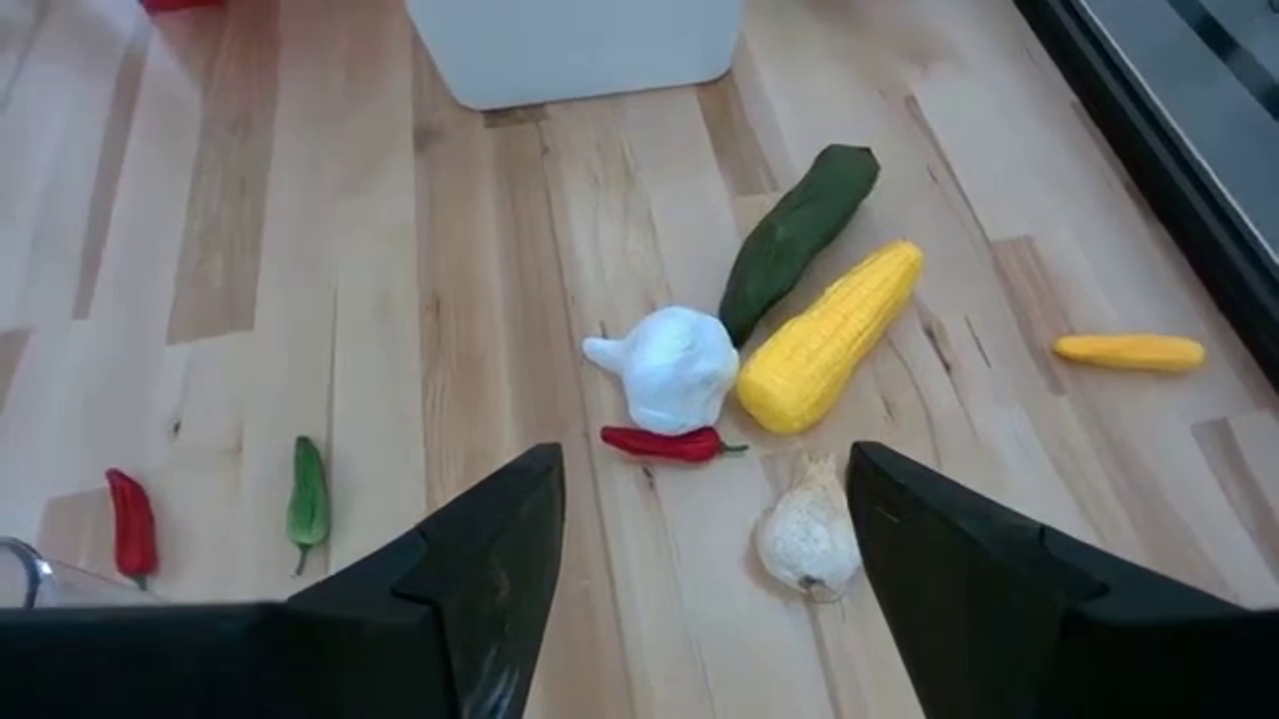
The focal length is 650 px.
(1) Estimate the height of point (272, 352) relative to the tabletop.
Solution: Its height is 0 cm.
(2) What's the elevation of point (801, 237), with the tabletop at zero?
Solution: It's 3 cm up.
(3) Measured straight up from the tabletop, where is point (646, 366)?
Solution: It's 5 cm up.
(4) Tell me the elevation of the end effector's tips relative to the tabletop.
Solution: The tips are 18 cm up.
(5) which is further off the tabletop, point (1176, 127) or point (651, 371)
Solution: It's point (651, 371).
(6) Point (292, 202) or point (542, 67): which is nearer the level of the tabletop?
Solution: It's point (292, 202).
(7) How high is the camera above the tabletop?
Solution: The camera is at 29 cm.
